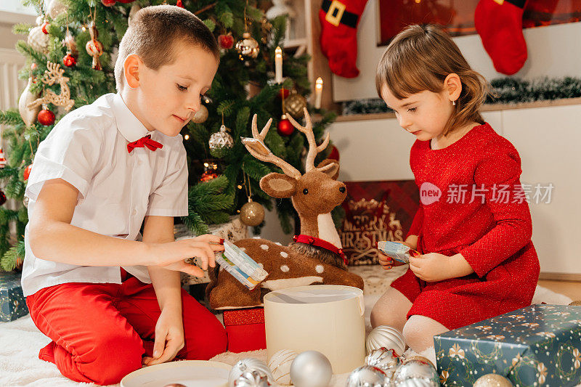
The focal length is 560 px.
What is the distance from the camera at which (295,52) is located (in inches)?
93.1

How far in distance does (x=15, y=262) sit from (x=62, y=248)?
0.74 m

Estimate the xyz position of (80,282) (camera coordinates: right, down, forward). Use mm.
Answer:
(-413, 174, 1096)

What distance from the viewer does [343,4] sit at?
2.19 m

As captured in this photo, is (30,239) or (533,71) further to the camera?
(533,71)

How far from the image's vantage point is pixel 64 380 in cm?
101

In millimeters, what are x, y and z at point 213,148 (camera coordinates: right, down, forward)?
(-210, -122, 1510)

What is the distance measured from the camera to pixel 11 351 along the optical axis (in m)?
1.20

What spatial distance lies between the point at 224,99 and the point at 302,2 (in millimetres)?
988

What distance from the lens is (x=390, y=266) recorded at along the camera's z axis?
1311mm

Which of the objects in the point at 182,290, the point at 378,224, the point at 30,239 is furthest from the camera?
the point at 378,224

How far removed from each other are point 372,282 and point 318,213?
1.64 ft

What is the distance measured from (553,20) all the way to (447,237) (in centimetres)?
128

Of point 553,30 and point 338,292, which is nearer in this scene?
point 338,292

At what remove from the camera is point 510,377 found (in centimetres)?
81

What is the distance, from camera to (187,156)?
1.59 meters

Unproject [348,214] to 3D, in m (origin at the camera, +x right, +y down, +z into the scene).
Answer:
(0.20, 0.07, 1.95)

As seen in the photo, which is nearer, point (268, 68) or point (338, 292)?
point (338, 292)

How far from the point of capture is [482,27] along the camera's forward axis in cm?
204

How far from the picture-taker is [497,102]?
200cm

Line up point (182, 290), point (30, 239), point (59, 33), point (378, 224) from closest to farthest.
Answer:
point (30, 239) → point (182, 290) → point (59, 33) → point (378, 224)

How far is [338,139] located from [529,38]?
808mm

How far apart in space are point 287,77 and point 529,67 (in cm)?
97
